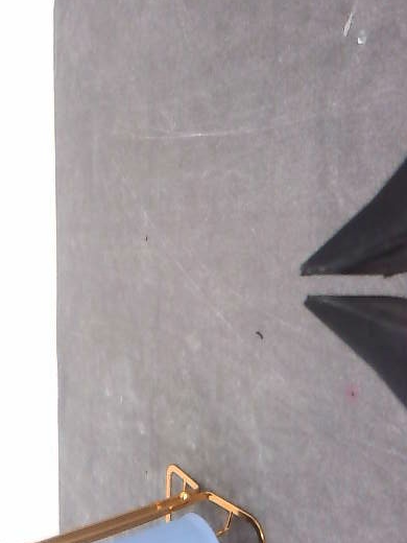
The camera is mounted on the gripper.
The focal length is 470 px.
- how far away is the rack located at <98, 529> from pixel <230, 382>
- 5.1 in
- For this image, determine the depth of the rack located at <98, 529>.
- 12.2 in
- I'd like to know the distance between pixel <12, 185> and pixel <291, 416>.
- 20.9 in
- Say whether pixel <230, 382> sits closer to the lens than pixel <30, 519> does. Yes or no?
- Yes
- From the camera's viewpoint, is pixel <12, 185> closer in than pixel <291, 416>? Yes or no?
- No
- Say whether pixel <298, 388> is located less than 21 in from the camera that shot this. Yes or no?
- Yes
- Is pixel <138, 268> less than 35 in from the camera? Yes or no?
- Yes
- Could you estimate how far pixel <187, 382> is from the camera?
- 15.3 in
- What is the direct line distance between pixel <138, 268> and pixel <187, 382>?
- 5.2 in
